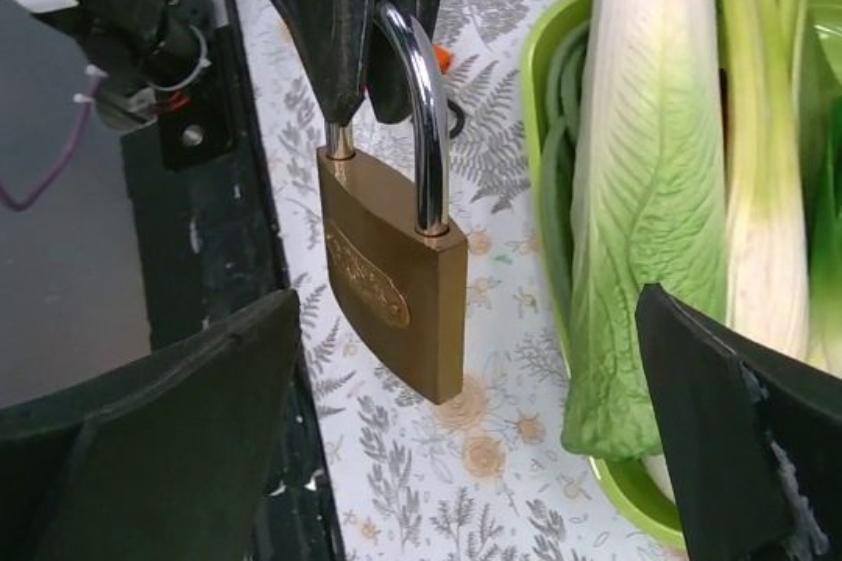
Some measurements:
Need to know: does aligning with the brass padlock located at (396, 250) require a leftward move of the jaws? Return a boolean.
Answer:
true
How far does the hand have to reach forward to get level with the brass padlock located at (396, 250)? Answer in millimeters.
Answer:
Along the gripper's pointing direction, the brass padlock located at (396, 250) lies ahead of the fingertips by 9 millimeters.
